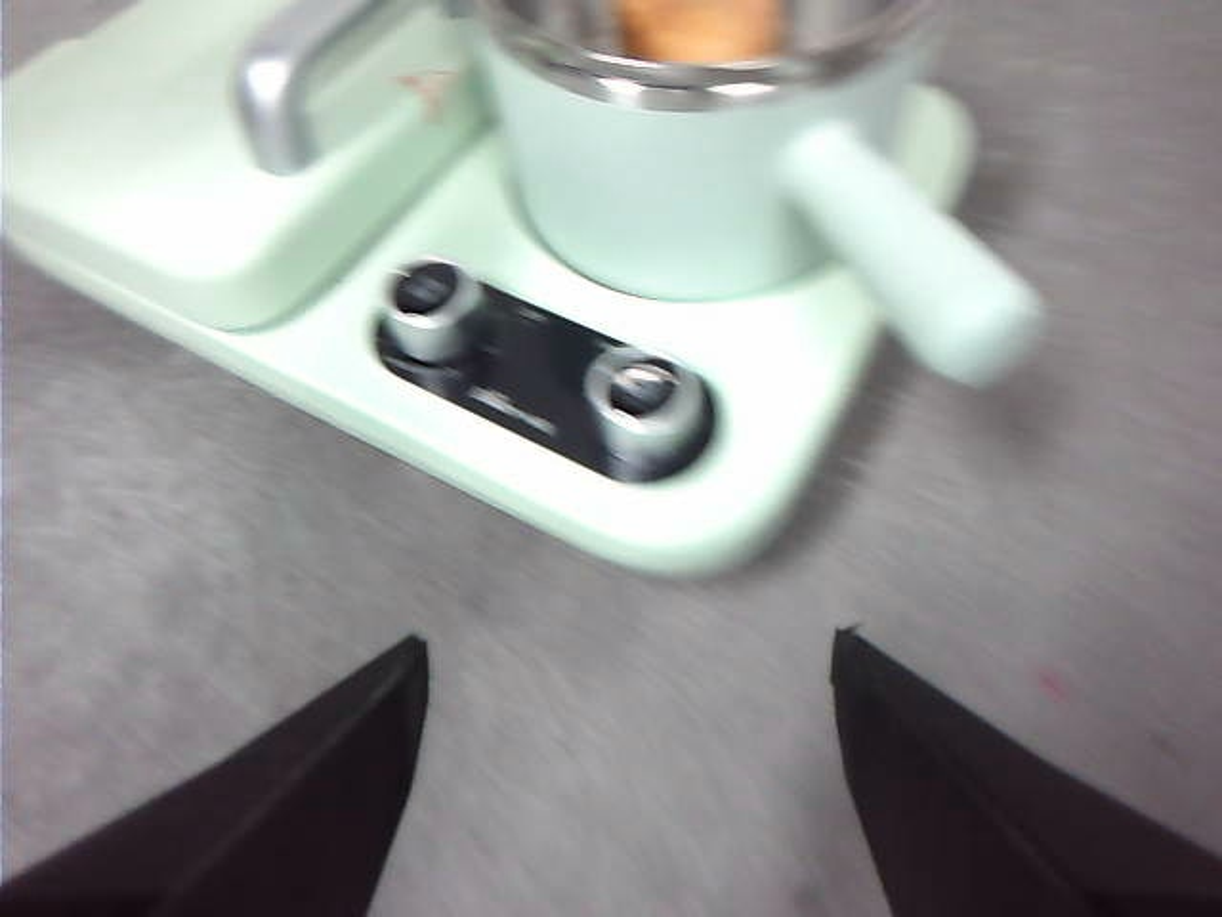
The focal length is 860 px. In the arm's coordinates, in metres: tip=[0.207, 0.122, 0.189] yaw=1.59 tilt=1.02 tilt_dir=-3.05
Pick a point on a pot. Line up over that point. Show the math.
Pot: pixel (659, 182)
Going straight down, the gripper lands at: (682, 899)
Offset right in the picture ≈ 0.003 m
Offset up in the picture ≈ 0.181 m
Picture right, in the arm's axes = (cos(yaw), sin(yaw)) = (cos(1.59), sin(1.59)) = (-0.019, 1.000)
Picture up, in the arm's axes = (-sin(yaw), cos(yaw)) = (-1.000, -0.019)
Move = offset right * picture right + offset up * picture up = 0.003 * (-0.019, 1.000) + 0.181 * (-1.000, -0.019) = (-0.181, 0.000) m
Goal = tip + move = (0.207, 0.122) + (-0.181, 0.000) = (0.026, 0.122) m
Length of the move = sqrt((-0.181)^2 + 0.000^2) = 0.181 m
Lined up before moving (within 0.02 m)? 0.181 >= 0.02, so no
